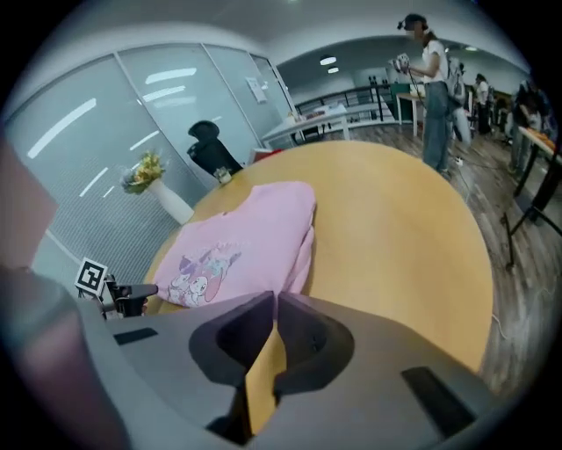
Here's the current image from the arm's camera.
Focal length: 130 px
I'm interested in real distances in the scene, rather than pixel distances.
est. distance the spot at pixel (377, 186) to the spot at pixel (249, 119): 2016 mm
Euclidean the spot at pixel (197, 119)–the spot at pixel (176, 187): 721 mm
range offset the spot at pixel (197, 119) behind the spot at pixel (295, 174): 567 mm
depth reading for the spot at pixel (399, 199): 168 mm
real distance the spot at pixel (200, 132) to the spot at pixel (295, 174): 815 mm
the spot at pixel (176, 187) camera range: 906 mm
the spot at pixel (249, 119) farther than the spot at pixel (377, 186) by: 1304 mm
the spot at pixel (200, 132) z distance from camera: 702 mm
